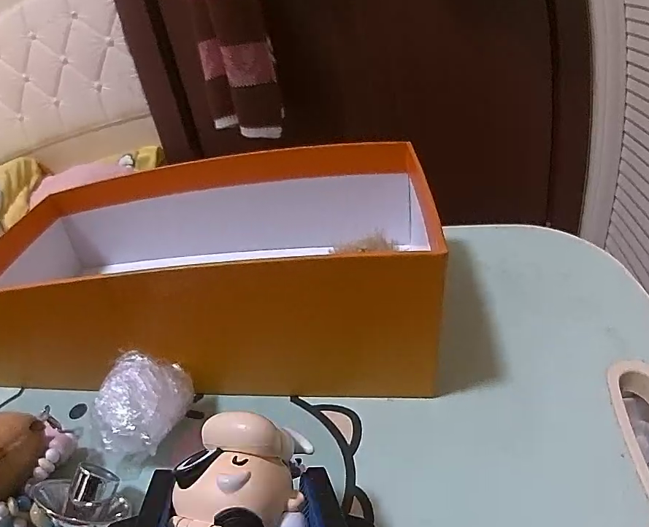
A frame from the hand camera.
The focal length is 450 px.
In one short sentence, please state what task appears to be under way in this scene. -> Small items on a table appear to be being sorted or placed into a box.
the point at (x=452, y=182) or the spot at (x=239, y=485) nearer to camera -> The spot at (x=239, y=485).
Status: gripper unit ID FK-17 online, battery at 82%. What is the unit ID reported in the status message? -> FK-17
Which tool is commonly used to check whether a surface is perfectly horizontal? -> A spirit level
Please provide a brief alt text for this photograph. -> Open box and small trinkets on a tabletop
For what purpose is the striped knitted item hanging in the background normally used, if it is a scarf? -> Keeping the neck warm
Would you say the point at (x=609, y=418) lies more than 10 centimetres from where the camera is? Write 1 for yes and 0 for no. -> 1
